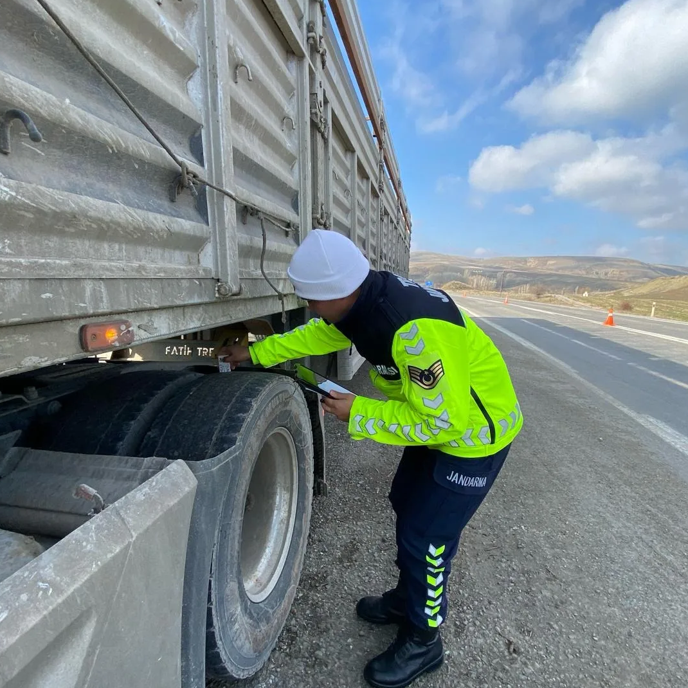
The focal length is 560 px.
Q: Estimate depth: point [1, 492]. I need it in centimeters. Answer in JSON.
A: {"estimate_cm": 140}
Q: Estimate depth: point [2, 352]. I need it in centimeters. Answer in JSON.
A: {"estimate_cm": 110}
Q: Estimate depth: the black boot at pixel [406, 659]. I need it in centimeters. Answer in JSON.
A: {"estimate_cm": 197}
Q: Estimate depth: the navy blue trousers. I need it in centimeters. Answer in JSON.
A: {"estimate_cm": 196}
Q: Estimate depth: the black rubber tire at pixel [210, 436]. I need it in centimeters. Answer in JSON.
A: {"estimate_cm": 170}
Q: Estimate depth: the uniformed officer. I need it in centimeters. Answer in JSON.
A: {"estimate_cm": 179}
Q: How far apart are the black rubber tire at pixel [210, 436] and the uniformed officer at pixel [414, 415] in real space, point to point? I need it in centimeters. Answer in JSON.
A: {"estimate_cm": 64}
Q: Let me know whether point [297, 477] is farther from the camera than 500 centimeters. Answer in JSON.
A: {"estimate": false}
